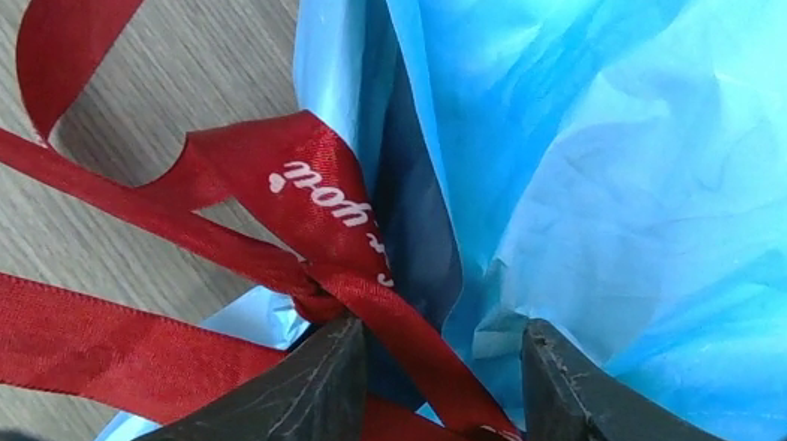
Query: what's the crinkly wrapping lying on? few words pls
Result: a grey wood-grain surface
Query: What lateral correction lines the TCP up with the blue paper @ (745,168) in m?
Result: right 0.087 metres
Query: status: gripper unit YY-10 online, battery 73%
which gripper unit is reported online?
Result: Gripper unit YY-10 is online.
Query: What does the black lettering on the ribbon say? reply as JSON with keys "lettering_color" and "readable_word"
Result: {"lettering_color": "white, not black", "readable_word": "you"}
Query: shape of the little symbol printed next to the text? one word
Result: heart
